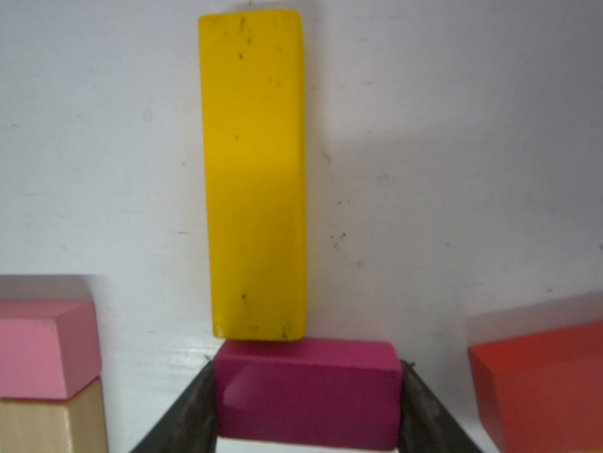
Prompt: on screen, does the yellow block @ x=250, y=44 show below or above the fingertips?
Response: Above

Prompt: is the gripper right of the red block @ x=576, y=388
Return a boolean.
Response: False

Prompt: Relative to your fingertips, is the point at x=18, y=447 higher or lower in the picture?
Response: Lower

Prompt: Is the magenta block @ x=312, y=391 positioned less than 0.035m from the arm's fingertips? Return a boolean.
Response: True

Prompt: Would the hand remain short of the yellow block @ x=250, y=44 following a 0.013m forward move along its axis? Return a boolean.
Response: True

